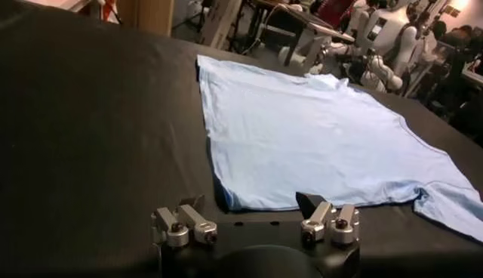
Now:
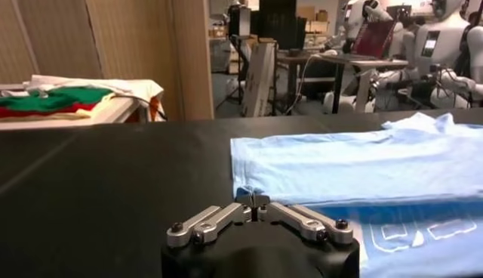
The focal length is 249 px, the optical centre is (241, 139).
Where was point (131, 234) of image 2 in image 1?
[101, 103]
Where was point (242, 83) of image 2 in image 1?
[206, 10]
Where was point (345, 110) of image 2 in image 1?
[294, 68]
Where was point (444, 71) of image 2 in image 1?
[375, 57]
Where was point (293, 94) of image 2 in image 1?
[252, 37]
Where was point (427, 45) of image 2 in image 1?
[374, 30]
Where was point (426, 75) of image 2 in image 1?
[362, 56]
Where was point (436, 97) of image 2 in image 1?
[364, 77]
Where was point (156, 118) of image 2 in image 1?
[109, 18]
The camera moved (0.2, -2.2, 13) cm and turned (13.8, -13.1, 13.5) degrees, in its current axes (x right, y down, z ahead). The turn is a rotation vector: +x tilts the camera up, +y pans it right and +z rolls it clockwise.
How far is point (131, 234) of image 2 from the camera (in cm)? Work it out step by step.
Same point in image 1: (101, 103)
Lens distortion: small
Corrected for the turn = (101, 103) rotated by (-13.8, 13.1, -13.5) degrees = (170, 188)
Disparity in y = 188 − 234 = -46 px
Pixels from centre = 188 − 139 = 49 px
Depth = (focal length × move down − pixels from centre × move ahead) ÷ disparity = (249 × (-2.2) − 49 × 13) ÷ (-46) = (-547.8 − 637) ÷ (-46) = -1184.8 ÷ (-46) = 25.8 cm
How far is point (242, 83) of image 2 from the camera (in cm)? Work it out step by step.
Same point in image 1: (206, 10)
Lens distortion: small
Corrected for the turn = (206, 10) rotated by (-13.8, 13.1, -13.5) degrees = (244, 84)
Disparity in x = 244 − 242 = 2 px, too small to triangulate
Depth ≈ 367.0 cm
